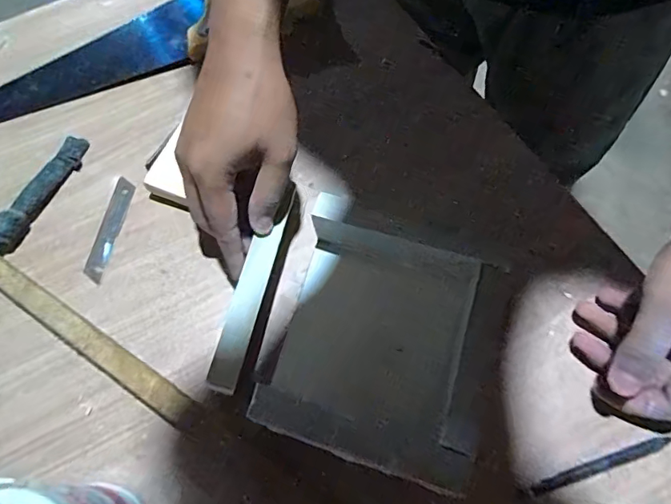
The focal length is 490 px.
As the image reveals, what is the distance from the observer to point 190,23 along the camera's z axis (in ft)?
1.528

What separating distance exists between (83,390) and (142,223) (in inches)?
5.15

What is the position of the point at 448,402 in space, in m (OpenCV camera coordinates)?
(0.077, 0.101, 0.351)

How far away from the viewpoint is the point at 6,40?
1.598 ft

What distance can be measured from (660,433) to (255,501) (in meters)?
0.260

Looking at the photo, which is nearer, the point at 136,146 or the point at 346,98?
the point at 136,146

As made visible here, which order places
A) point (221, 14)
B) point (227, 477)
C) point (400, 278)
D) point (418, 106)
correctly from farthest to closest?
point (418, 106)
point (400, 278)
point (227, 477)
point (221, 14)

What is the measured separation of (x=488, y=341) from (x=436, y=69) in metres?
0.332

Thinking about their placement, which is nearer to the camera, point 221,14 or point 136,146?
point 221,14

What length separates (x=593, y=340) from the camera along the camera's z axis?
0.343 meters

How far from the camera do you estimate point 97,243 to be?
0.394 metres

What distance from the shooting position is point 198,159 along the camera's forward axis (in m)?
0.301

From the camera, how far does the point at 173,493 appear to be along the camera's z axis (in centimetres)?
32.9

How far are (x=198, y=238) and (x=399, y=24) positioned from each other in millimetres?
346

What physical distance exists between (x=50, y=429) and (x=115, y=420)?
0.045 m

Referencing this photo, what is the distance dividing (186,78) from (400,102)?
0.809 ft

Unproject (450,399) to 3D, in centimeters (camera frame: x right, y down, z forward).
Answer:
(7.9, 9.9, 35.1)

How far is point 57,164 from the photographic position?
16.15 inches

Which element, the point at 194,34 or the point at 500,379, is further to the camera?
the point at 194,34

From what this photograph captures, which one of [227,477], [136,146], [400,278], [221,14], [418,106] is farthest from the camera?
[418,106]

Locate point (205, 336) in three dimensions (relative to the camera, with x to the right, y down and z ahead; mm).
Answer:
(-96, 59, 366)

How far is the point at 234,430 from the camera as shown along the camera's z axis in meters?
0.343

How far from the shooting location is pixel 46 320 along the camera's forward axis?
1.168 feet
